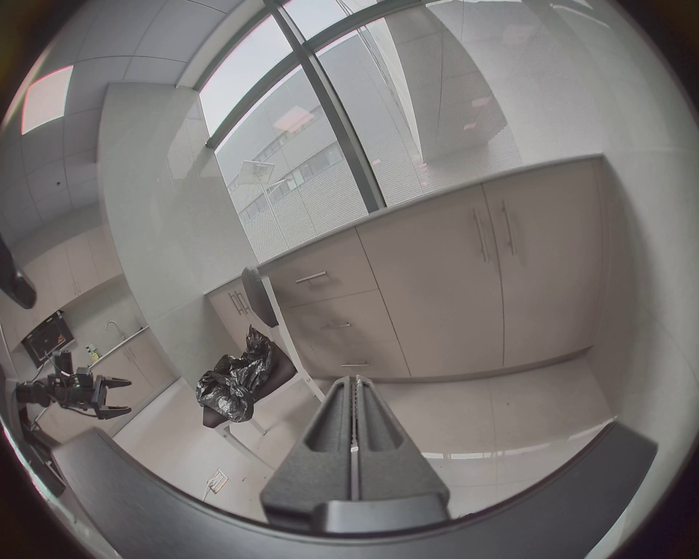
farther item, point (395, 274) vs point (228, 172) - point (228, 172)
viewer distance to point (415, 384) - 81 centimetres
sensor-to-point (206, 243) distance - 122 centimetres
